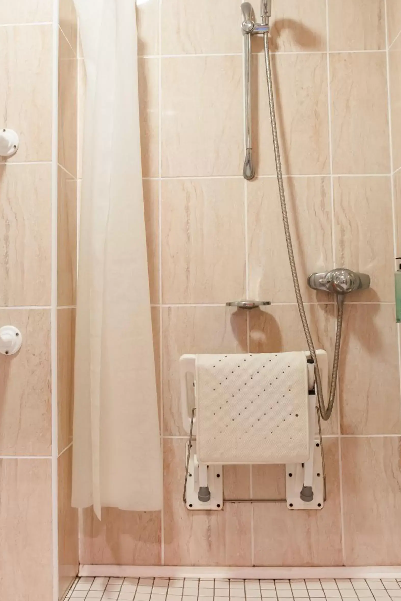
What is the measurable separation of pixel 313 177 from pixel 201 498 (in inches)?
38.7

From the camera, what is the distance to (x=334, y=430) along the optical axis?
1491 millimetres

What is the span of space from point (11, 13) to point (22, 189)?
468mm

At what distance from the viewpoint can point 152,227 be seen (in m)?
1.51

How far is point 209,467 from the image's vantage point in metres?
1.46

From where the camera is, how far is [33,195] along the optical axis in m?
1.30

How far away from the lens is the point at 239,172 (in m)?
1.50

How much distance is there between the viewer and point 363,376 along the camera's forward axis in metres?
1.50

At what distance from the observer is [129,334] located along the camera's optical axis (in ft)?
4.27

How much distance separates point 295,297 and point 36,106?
889 millimetres

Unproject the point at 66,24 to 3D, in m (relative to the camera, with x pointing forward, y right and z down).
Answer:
(1.40, -0.38, -0.78)

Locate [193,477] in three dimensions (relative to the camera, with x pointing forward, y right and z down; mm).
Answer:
(1467, -19, 510)

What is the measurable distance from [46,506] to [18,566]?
0.17 m

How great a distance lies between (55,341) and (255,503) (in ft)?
2.43

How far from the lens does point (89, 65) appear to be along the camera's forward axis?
4.41 feet

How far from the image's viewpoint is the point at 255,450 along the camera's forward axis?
1.34 m

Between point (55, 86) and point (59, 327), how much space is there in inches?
25.0

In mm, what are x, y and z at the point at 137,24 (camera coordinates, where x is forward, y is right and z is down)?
(1513, -191, -841)
